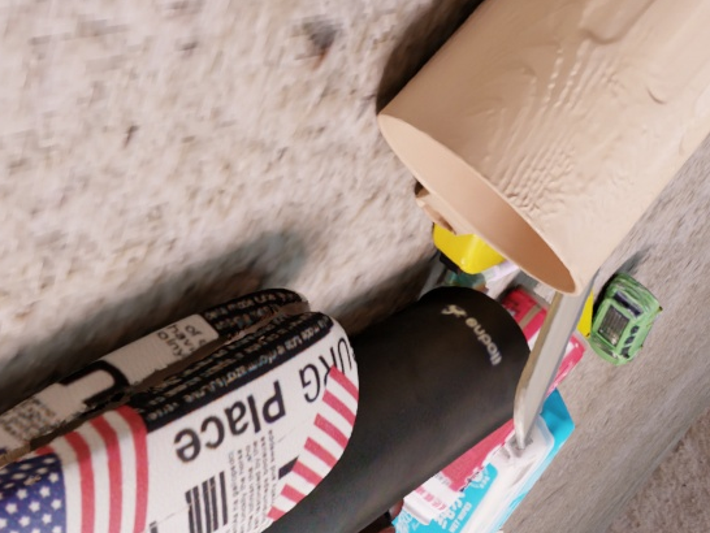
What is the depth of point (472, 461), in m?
0.624
